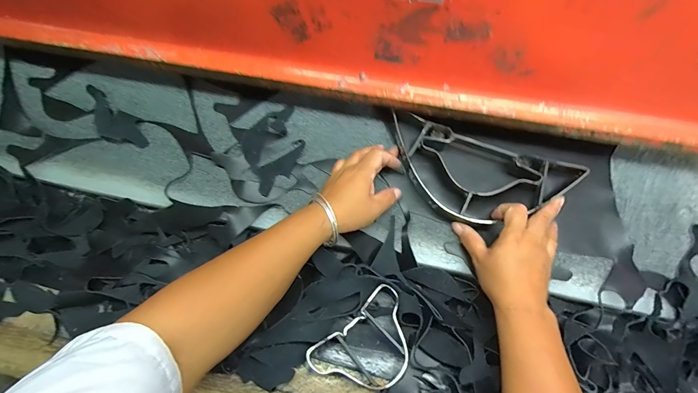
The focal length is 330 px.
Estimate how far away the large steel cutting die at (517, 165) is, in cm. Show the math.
Endpoints: (391, 112), (589, 173)
Real size ≈ 27.9 cm
Size in the image = √((589 - 391)² + (173 - 112)²) = 207 px
Depth = focal length · real size / size in the image = 330 · 27.9 / 207 = 44.5 cm
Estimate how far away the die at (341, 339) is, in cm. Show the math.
Endpoints: (311, 371), (397, 293)
Real size ≈ 14.2 cm
Size in the image = √((397 - 311)² + (371 - 293)²) = 116 px
Depth = focal length · real size / size in the image = 330 · 14.2 / 116 = 40.4 cm
